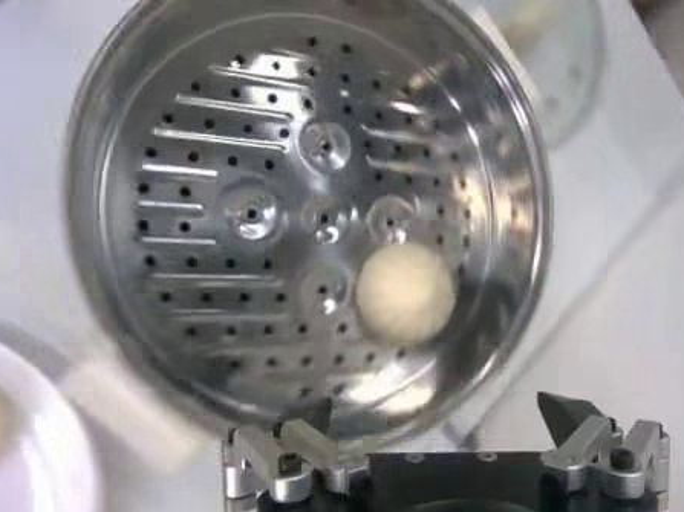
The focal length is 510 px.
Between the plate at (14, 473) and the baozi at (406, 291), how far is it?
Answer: My estimate is 14.1 inches.
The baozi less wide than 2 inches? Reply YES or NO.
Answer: NO
